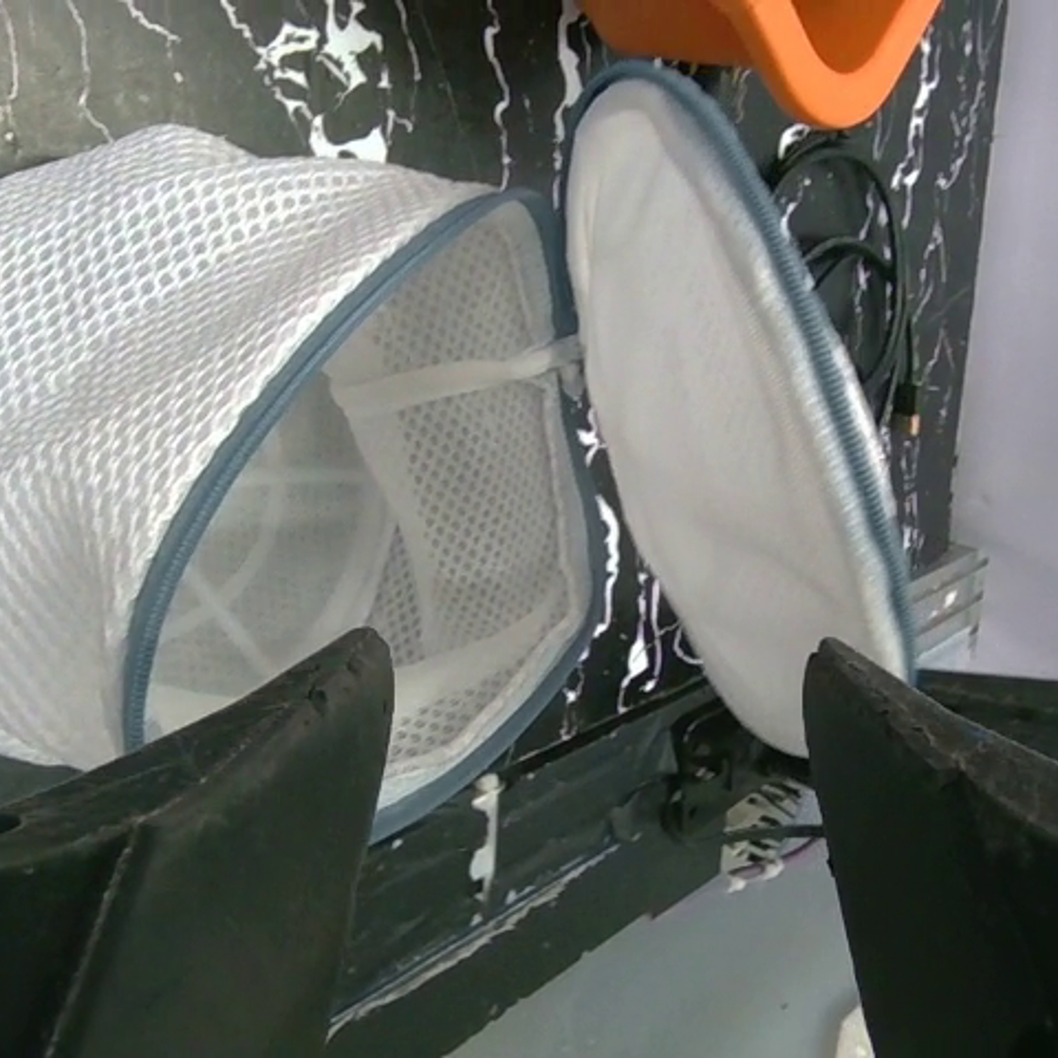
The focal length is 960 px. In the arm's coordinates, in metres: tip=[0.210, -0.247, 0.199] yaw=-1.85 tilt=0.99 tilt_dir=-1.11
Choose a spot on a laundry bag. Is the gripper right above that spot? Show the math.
Laundry bag: pixel (175, 419)
Spot straight below the gripper: (110, 479)
Error right in the image ≈ -0.031 m (measured parallel to the ground, though from here the point appears right of the landing spot)
Error up in the image ≈ 0.033 m
Image right, in the arm's axes = (cos(yaw), sin(yaw)) = (cos(-1.85), sin(-1.85)) = (-0.276, -0.961)
Image up, in the arm's axes = (-sin(yaw), cos(yaw)) = (0.961, -0.276)
Move = error right × image right + error up × image up = -0.031 × (-0.276, -0.961) + 0.033 × (0.961, -0.276) = (0.040, 0.021) m
Goal = tip + move = (0.210, -0.247) + (0.040, 0.021) = (0.250, -0.226) m
Distance to move = √(0.040² + 0.021²) = 0.045 m
Lined up (within 0.02 m)? 0.045 ≥ 0.02, so no
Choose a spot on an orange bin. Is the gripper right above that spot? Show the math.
Orange bin: pixel (849, 76)
Spot straight below the gripper: (110, 479)
Error right in the image ≈ 0.198 m
Error up in the image ≈ 0.117 m
Image right, in the arm's axes = (cos(yaw), sin(yaw)) = (cos(-1.85), sin(-1.85)) = (-0.276, -0.961)
Image up, in the arm's axes = (-sin(yaw), cos(yaw)) = (0.961, -0.276)
Move = error right × image right + error up × image up = 0.198 × (-0.276, -0.961) + 0.117 × (0.961, -0.276) = (0.058, -0.223) m
Goal = tip + move = (0.210, -0.247) + (0.058, -0.223) = (0.268, -0.470) m
Distance to move = √(0.058² + (-0.223)²) = 0.230 m
Lined up (within 0.02 m)? 0.230 ≥ 0.02, so no
